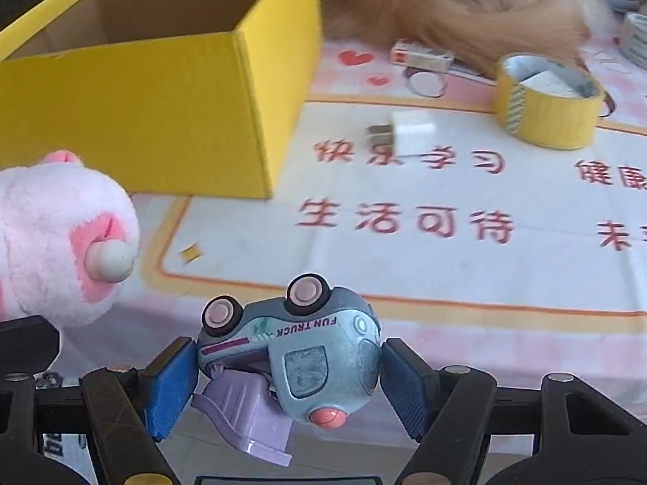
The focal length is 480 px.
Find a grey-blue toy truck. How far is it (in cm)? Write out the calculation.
Position in the image: (305, 353)
Endpoints: (198, 360), (378, 375)
Size in pixels = √((378 - 198)² + (375 - 360)²) = 181 px
Real size ≈ 5.0 cm
Depth = focal length × real size / size in pixels = 480 × 5.0 / 181 = 13.3 cm
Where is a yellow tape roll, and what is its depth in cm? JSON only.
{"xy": [549, 109], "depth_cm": 29.4}
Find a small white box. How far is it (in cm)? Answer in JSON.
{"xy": [422, 58], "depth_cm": 39.6}
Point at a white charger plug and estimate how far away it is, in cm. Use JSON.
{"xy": [409, 131], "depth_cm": 30.5}
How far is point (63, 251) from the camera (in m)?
0.131
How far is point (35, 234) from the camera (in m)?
0.126
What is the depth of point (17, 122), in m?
0.295
